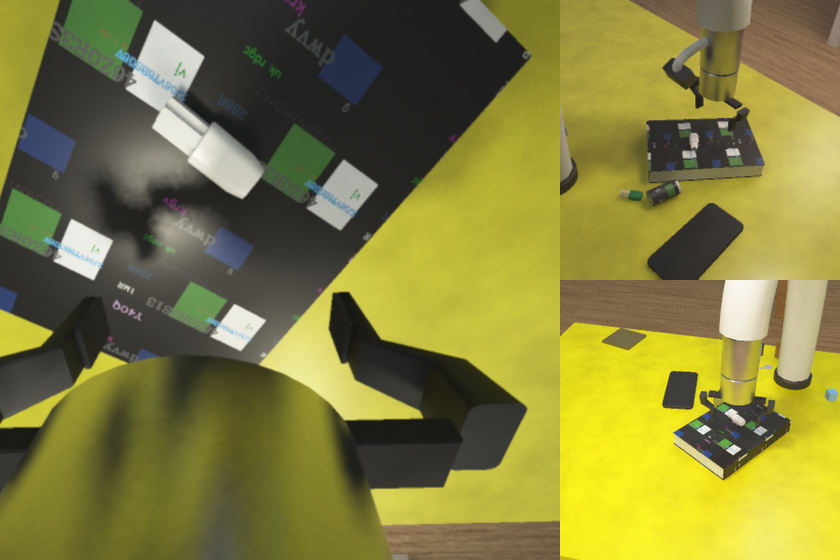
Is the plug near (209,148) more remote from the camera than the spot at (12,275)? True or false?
False.
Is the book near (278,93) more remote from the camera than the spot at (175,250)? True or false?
False.
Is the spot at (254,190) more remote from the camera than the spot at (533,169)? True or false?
False.
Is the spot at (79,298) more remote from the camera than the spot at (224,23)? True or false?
True.
